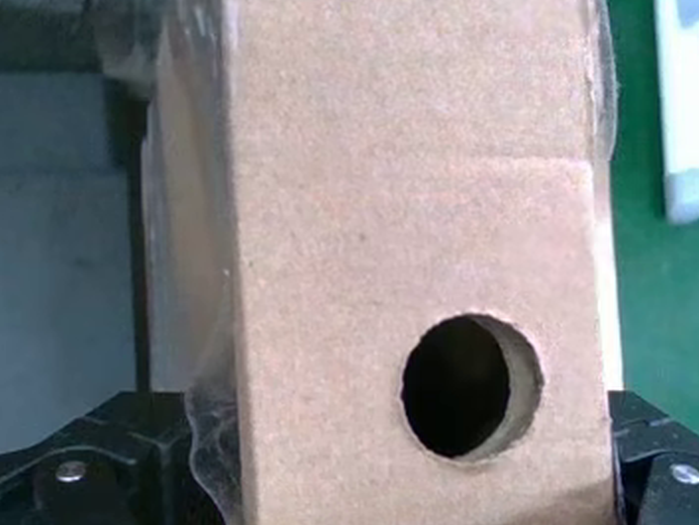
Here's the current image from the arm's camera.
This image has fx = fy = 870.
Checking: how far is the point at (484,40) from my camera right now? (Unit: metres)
0.115 m.
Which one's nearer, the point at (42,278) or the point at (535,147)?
Going with the point at (535,147).
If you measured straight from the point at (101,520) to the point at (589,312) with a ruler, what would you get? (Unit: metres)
Around 0.068 m.
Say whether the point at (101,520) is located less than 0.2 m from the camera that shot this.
yes
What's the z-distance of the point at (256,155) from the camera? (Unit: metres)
Approximately 0.106 m.
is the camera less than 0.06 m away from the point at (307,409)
no
